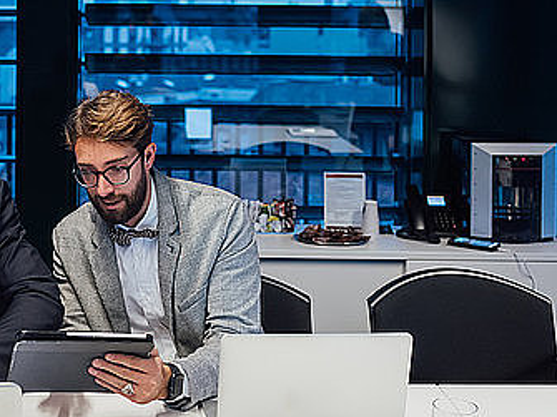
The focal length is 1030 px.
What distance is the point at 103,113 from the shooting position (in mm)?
2444

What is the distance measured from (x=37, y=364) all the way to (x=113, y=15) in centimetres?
288

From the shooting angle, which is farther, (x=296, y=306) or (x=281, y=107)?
(x=281, y=107)

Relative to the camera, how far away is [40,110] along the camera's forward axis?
4.52m

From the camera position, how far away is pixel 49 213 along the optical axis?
455cm

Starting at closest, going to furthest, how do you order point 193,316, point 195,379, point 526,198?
point 195,379 < point 193,316 < point 526,198

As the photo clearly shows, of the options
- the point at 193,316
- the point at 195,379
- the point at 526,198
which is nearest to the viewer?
the point at 195,379

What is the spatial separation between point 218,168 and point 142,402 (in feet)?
8.98

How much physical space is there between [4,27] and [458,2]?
2039mm

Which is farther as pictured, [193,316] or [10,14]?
[10,14]

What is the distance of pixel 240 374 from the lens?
186 cm

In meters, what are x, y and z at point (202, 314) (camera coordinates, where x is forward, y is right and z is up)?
(2.58, -0.19, -0.27)

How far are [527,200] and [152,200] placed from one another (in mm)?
2125

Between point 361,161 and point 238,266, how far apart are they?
7.48 ft

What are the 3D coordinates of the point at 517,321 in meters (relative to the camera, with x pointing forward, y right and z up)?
(2.80, 0.64, -0.30)

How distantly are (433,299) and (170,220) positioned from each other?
753 millimetres

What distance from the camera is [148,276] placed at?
2637mm

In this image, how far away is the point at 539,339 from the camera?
280cm

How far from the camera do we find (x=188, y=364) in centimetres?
217

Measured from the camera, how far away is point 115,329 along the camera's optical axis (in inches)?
104

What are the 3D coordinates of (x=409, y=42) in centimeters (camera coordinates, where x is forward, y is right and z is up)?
(479, 60, 77)

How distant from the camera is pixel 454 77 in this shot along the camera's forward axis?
4.63 m

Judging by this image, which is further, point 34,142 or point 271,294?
point 34,142
